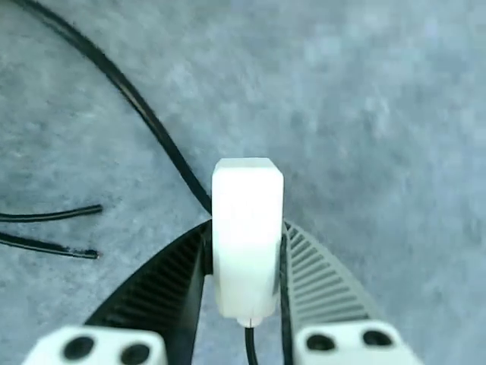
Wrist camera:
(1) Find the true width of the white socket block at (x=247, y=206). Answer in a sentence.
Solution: I'd say 2.1 cm.
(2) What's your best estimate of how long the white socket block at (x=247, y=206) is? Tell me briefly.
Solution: About 5.8 cm, I think.
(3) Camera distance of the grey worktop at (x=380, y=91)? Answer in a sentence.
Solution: That's 12.3 cm.
